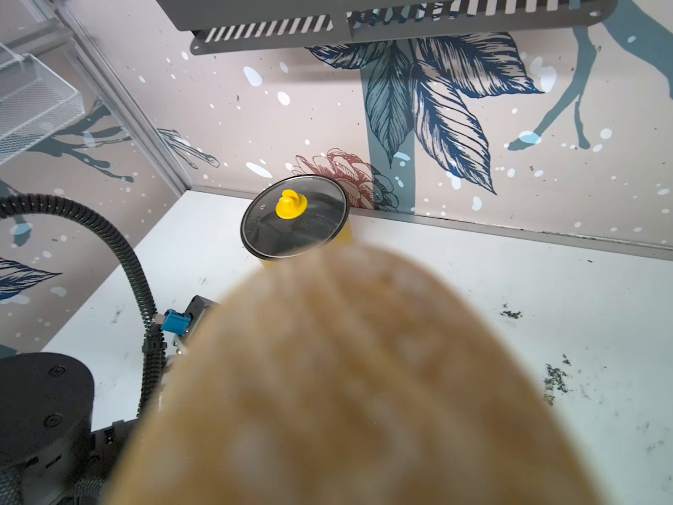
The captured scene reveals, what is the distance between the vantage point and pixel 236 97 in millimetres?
551

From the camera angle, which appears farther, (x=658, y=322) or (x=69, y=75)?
(x=69, y=75)

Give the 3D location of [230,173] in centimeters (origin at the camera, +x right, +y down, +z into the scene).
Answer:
(-26.2, -18.4, 72.0)

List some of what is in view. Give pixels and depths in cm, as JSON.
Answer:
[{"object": "yellow pot", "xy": [295, 219], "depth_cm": 42.6}]

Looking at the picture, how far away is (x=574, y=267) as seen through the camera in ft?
1.400

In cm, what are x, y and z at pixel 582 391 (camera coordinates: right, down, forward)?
(30.3, 16.0, 33.6)

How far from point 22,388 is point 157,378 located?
0.069m

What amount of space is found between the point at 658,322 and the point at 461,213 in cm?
30.5

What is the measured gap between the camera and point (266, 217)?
448 mm

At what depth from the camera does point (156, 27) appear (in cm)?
50.2

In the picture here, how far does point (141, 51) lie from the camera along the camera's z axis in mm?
549

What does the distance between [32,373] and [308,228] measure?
298 mm

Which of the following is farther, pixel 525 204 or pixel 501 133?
pixel 525 204

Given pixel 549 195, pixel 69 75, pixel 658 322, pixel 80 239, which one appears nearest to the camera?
pixel 658 322

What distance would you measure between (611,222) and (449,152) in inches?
11.14

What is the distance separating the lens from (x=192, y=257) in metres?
0.618

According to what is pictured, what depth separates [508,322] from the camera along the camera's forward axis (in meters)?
0.402

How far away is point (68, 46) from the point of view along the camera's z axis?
1.783ft
